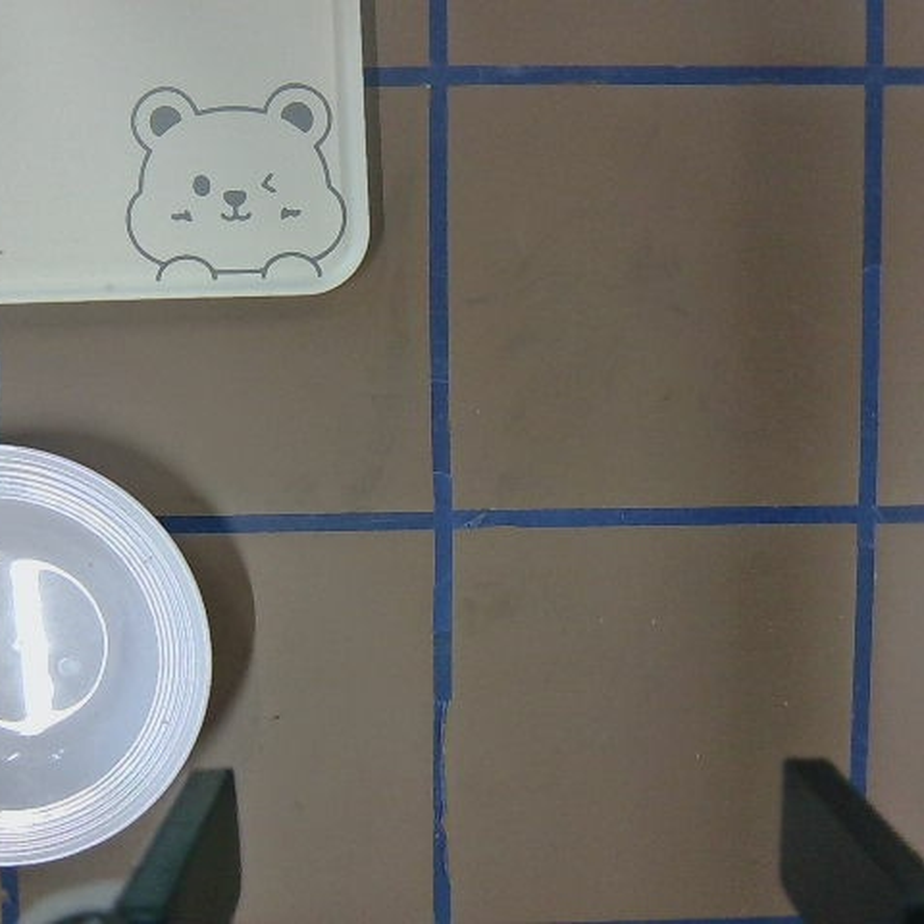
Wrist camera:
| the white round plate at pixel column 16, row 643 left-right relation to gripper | left |
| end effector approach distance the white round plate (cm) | 32.0 |
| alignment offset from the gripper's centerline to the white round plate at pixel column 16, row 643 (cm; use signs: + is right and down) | [-24.2, 7.7] |
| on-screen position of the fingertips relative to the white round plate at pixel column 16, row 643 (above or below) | below |
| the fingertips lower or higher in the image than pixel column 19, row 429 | lower |
